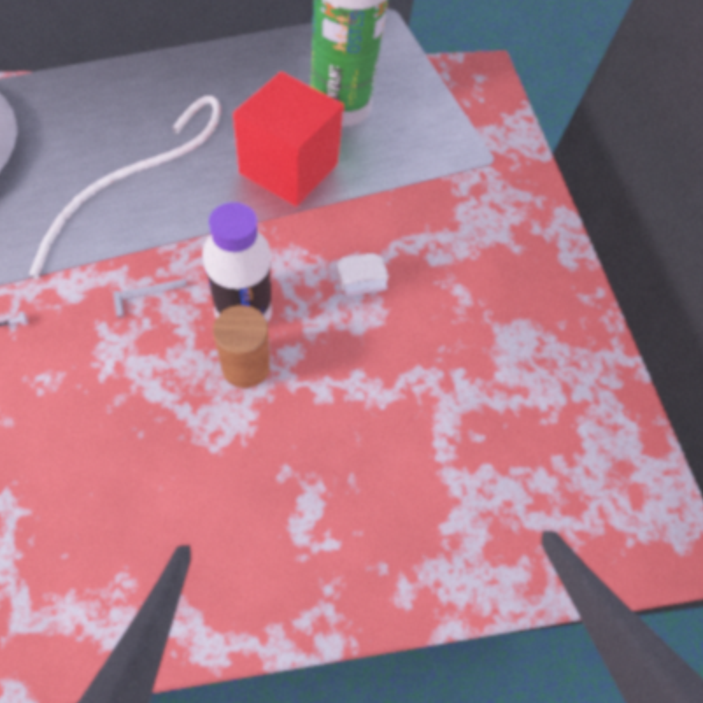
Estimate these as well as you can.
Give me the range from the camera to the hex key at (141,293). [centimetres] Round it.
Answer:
around 45cm
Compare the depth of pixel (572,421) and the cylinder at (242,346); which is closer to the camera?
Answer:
the cylinder at (242,346)
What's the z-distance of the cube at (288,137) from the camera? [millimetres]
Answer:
around 456mm
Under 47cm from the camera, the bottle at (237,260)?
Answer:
yes
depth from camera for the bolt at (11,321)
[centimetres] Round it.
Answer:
around 42cm
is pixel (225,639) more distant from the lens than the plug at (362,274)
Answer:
no
